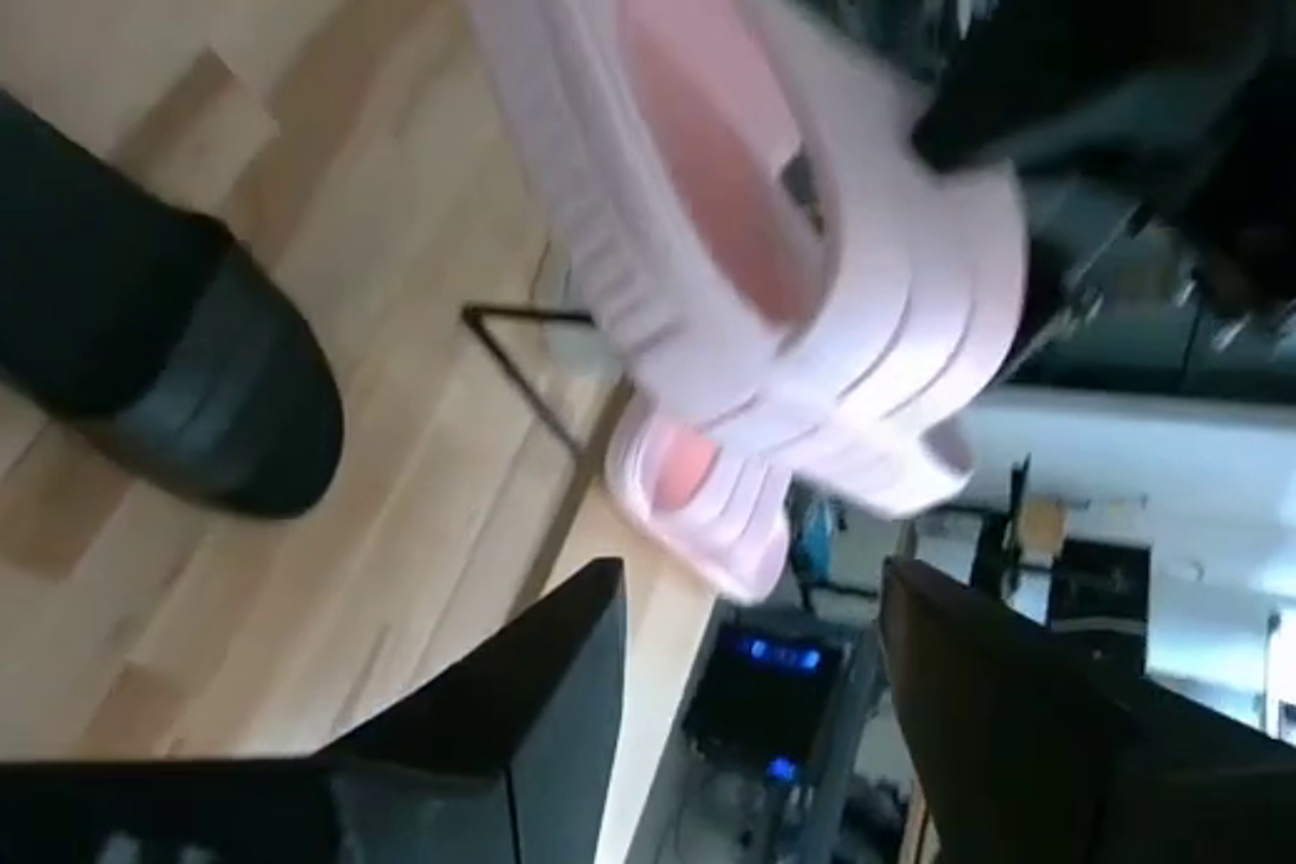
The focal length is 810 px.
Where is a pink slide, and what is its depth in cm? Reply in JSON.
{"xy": [807, 340], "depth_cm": 14.9}
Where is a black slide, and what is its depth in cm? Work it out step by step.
Position in the image: (98, 290)
Endpoints: (11, 382), (137, 187)
Span in the image = √((137 − 11)² + (382 − 187)²) = 232 px
Real span ≈ 8.8 cm
Distance from the camera = focal length × real span ÷ span in the image = 810 × 8.8 ÷ 232 = 30.7 cm
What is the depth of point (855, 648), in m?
3.12
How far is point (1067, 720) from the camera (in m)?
0.07
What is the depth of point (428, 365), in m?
0.51
